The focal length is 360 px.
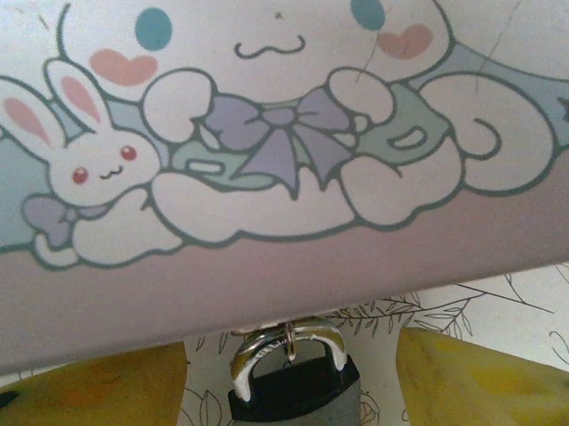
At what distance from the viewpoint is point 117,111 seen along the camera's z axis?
0.237 ft

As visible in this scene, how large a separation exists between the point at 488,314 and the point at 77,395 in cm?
12.0

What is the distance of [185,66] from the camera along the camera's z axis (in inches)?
2.91

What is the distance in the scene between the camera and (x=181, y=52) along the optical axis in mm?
74

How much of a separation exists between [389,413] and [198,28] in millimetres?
116

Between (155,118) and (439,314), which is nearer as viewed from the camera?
(155,118)

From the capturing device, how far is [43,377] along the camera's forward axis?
0.070 m

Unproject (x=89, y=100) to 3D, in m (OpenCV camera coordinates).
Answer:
(-0.039, -0.022, 0.072)

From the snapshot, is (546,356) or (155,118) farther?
(546,356)

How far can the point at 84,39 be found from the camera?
0.237 feet

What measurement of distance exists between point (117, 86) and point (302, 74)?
0.038 meters

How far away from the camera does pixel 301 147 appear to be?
0.073 m

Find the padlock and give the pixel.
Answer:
(295,394)

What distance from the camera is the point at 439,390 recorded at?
6.9 centimetres

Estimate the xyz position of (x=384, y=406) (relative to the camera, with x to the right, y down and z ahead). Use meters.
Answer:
(0.030, 0.059, 0.109)

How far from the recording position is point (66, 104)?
2.81 inches

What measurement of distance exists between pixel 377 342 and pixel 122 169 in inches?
3.57
